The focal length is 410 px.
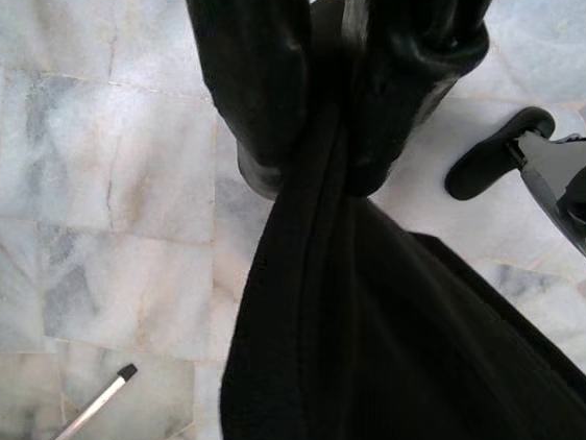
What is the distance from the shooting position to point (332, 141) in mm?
69

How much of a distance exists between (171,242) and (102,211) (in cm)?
14.2

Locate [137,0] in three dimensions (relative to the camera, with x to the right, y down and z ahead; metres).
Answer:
(-0.254, -0.357, 0.671)

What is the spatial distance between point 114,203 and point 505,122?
69.8 cm

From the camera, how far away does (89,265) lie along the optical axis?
816 millimetres

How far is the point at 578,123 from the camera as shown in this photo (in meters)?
0.67

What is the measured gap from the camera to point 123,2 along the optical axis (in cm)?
67.4

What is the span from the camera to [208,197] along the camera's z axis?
2.504 feet

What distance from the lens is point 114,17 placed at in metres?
0.68

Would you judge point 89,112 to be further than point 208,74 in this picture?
Yes

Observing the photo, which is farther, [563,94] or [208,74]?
[563,94]

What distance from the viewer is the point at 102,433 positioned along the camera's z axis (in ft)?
3.09

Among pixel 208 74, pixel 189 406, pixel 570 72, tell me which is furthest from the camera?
pixel 189 406

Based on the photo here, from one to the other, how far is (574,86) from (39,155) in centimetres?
91.8

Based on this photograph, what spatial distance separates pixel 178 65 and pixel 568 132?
25.52 inches

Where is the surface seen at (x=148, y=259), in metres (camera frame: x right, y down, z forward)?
(-0.283, 0.077, 0.805)

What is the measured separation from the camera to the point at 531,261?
2.442 feet

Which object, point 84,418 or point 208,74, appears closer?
point 208,74

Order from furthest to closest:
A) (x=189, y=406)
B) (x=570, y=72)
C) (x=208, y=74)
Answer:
(x=189, y=406)
(x=570, y=72)
(x=208, y=74)

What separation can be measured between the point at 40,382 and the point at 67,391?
0.07 metres

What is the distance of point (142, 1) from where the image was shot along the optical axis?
2.203ft

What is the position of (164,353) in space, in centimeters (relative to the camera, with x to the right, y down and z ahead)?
(-27.4, 28.5, 86.9)

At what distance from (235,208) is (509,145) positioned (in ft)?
1.52
